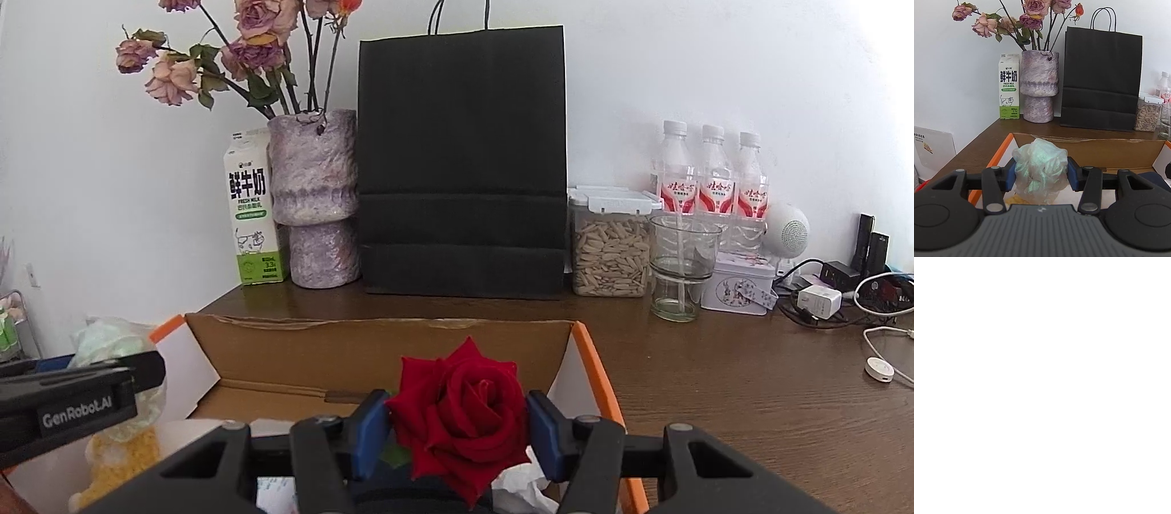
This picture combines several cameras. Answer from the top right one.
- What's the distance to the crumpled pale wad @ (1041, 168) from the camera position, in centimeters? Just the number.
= 12.4
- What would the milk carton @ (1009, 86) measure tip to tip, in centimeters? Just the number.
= 24.0
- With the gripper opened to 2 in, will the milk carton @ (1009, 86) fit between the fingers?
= No.
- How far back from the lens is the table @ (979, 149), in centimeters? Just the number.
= 38.5
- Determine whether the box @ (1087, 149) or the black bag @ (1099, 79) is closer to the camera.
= box
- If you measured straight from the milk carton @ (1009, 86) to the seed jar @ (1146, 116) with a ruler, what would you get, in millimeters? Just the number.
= 507
